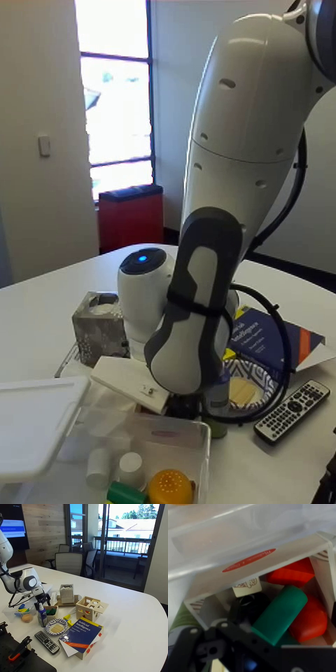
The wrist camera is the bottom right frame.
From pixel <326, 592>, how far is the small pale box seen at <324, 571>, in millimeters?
Estimated: 26 millimeters.
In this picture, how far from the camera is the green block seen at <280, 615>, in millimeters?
The depth is 162 millimeters.
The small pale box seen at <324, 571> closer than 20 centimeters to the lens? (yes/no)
yes
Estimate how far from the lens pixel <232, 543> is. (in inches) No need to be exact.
Depth: 7 inches.
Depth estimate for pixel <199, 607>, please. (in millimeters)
Somewhere near 147 millimeters.
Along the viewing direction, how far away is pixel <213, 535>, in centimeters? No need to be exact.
Roughly 17 centimeters.
